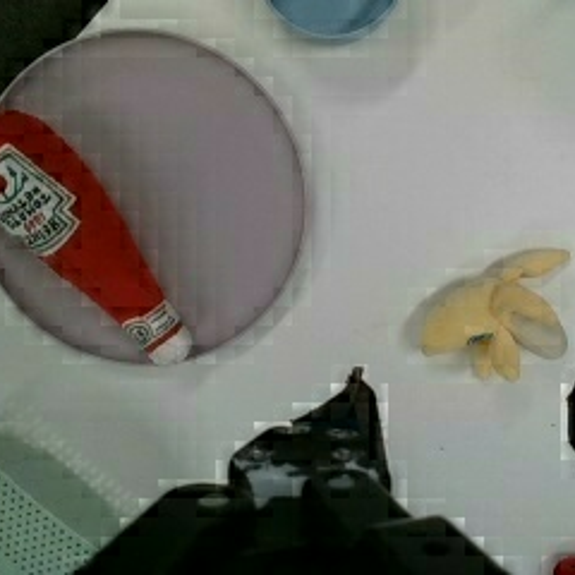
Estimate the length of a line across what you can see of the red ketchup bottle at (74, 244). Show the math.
Actual span ≈ 5.6 cm
Opposite edges: (52, 267), (113, 206)
Apparent span = √((113 - 52)² + (267 - 206)²) = 86 px
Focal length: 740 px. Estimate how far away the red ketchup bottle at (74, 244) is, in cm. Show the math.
Distance from the camera = focal length × actual span / apparent span = 740 × 5.6 / 86 = 48.2 cm
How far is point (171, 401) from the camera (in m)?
0.550
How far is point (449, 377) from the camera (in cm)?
54.9
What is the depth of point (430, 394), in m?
0.549
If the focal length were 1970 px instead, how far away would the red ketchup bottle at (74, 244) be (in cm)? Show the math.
Distance from the camera = focal length × actual span / apparent span = 1970 × 5.6 / 86 = 128.3 cm
